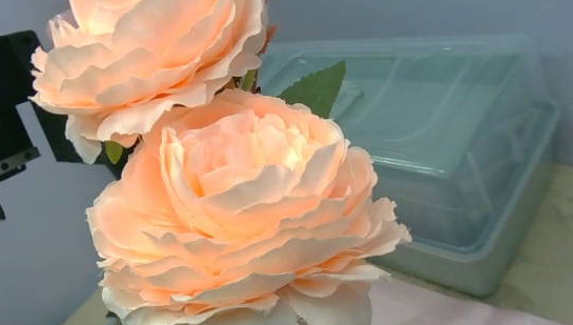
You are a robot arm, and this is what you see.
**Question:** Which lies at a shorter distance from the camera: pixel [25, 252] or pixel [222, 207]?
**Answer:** pixel [222, 207]

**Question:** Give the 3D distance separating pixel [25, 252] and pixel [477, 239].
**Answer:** around 0.727 metres

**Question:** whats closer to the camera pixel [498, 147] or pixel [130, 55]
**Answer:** pixel [130, 55]

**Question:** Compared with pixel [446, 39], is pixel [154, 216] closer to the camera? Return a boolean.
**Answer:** true

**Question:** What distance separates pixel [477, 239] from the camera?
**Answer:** around 0.427 metres

